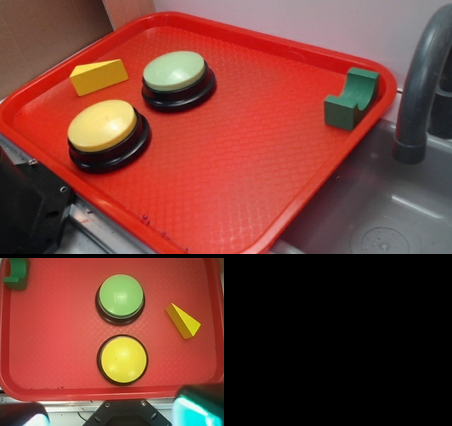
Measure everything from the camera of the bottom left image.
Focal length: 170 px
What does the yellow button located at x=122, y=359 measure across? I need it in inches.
About 3.0 inches.
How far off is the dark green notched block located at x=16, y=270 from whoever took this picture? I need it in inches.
Roughly 11.9 inches from the viewpoint.
